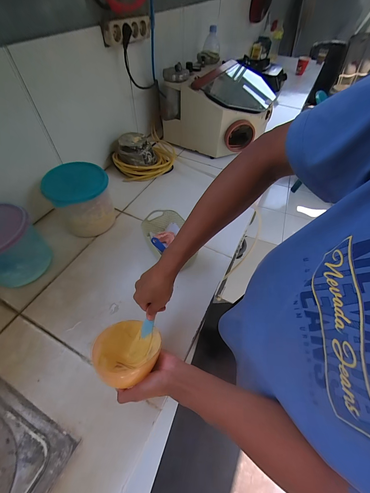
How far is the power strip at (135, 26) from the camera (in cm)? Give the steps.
Endpoints: (102, 35), (150, 28)
True span ≈ 15.1 cm
Apparent span = sqrt((150 - 102)^2 + (35 - 28)^2) = 49 px
Focal length ≈ 210 px
Depth = focal length * true span / apparent span = 210 * 15.1 / 49 = 64.7 cm
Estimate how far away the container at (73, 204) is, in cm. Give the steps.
Endpoints: (78, 161), (78, 237)
True span ≈ 22.0 cm
Apparent span = 237 - 161 = 76 px
Depth = focal length * true span / apparent span = 210 * 22.0 / 76 = 60.8 cm
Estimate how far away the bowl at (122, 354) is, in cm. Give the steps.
Endpoints: (91, 352), (160, 352)
True span ≈ 12.9 cm
Apparent span = 160 - 91 = 69 px
Depth = focal length * true span / apparent span = 210 * 12.9 / 69 = 39.3 cm
